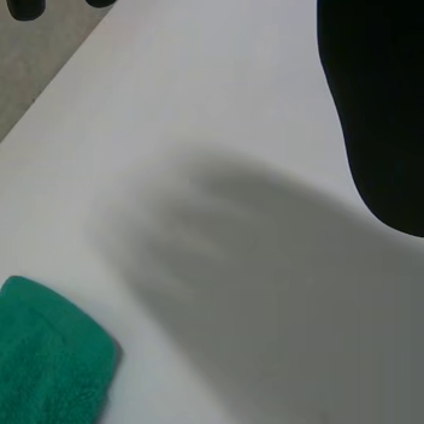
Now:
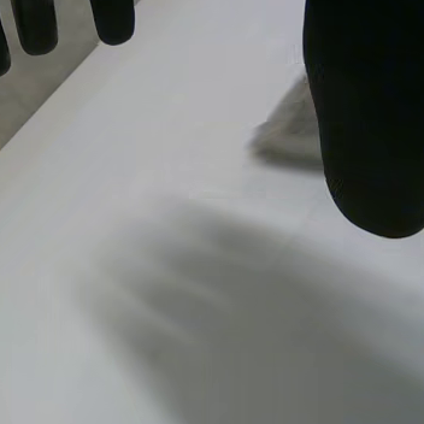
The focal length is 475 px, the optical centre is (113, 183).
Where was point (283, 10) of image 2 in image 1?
out of view
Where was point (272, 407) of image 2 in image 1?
out of view
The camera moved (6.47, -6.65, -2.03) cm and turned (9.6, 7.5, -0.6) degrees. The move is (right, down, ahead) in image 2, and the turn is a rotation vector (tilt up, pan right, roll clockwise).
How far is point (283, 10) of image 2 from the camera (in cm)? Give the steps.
In image 1: out of view, so can't triangulate
Estimated depth: about 37.9 cm
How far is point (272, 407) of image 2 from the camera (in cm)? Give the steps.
In image 1: out of view, so can't triangulate
Estimated depth: about 17.1 cm
